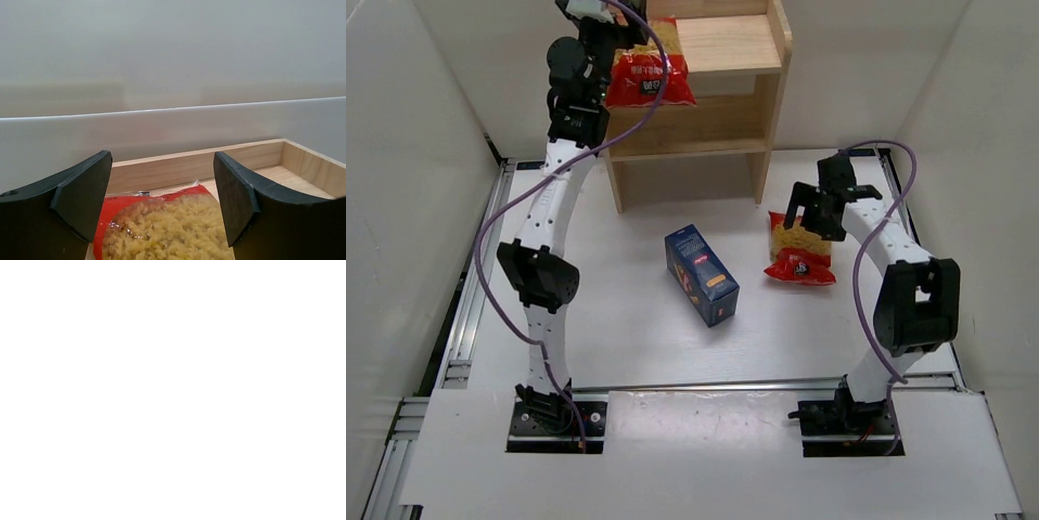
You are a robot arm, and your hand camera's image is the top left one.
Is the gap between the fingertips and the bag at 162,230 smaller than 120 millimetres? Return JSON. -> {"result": true}
